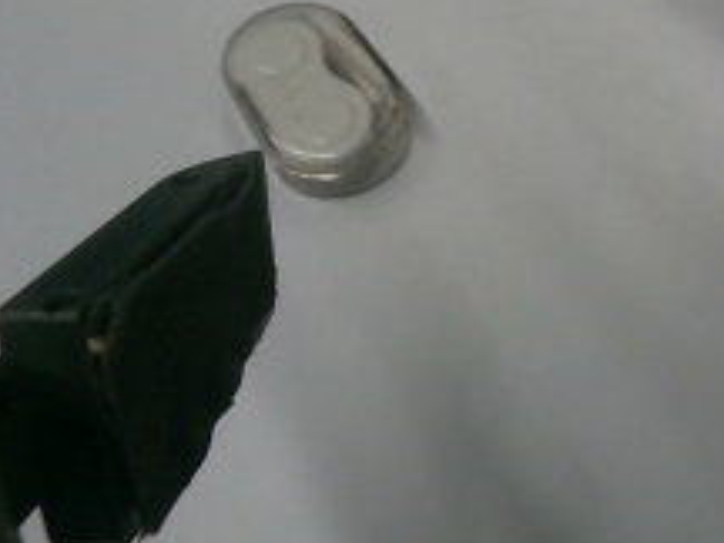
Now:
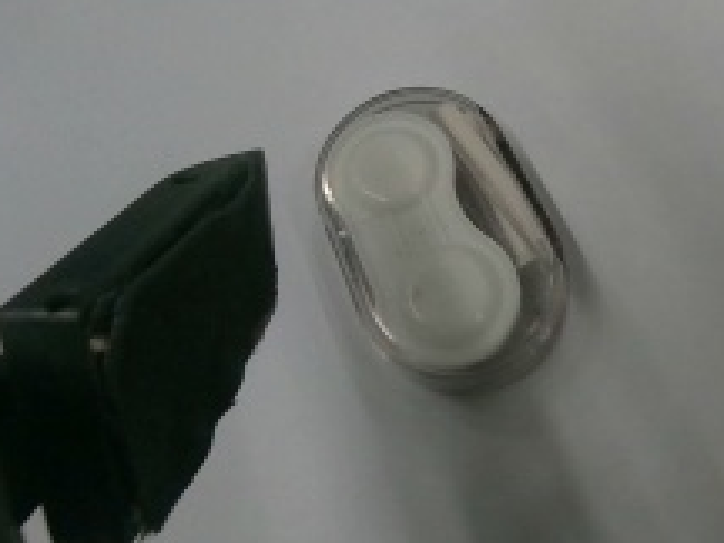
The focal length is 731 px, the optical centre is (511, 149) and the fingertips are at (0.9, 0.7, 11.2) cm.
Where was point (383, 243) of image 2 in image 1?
[273, 95]
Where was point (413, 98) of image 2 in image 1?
[292, 9]
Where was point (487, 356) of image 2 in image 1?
[350, 157]
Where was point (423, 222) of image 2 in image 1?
[302, 81]
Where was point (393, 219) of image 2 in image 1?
[280, 80]
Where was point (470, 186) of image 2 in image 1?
[335, 58]
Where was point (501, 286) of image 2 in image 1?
[358, 113]
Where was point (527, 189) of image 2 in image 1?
[374, 55]
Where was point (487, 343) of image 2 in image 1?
[349, 146]
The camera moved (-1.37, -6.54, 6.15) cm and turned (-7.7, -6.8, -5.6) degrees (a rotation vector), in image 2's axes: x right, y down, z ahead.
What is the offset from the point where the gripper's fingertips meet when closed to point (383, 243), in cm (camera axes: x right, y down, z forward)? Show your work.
In image 1: (273, 95)
Lens distortion: small
Without the rotation = (273, 95) rotated by (7.7, 6.8, 5.6) degrees = (373, -21)
Parallax in y = -21 - 243 = -264 px
Pixels from centre = -21 - 149 = -170 px
Depth = (focal length · move down - pixels from centre · move ahead) / parallax = (731 · (-6.54) - (-170) · 6.15) / (-264) = (-4780.74 - (-1045.5)) / (-264) = -3735.24 / (-264) = 14.1 cm
Right of the camera = (x - centre x) · depth / focal length = (383 - 511) · 14.1 / 731 = -2.5 cm
Down from the camera = (y - centre y) · depth / focal length = (243 - 149) · 14.1 / 731 = 1.8 cm
Offset = (right, down, depth) - fingertips = (-2.5, 1.8, 14.1) - (0.9, 0.7, 11.2) = (-3.4, 1.1, 2.9) cm
Between the fingers? no
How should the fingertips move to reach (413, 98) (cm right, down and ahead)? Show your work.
In image 1: (292, 9)
Lens distortion: small
Without the rotation = (292, 9) rotated by (7.7, 6.8, 5.6) degrees = (397, -108)
Parallax in y = -108 - 98 = -206 px
Pixels from centre = -108 - 149 = -257 px
Depth = (focal length · move down - pixels from centre · move ahead) / parallax = (731 · (-6.54) - (-257) · 6.15) / (-206) = (-4780.74 - (-1580.55)) / (-206) = -3200.19 / (-206) = 15.5 cm
Right of the camera = (x - centre x) · depth / focal length = (413 - 511) · 15.5 / 731 = -2.1 cm
Down from the camera = (y - centre y) · depth / focal length = (98 - 149) · 15.5 / 731 = -1.1 cm
Offset = (right, down, depth) - fingertips = (-2.1, -1.1, 15.5) - (0.9, 0.7, 11.2) = (-3.0, -1.8, 4.3) cm
Between the fingers? no
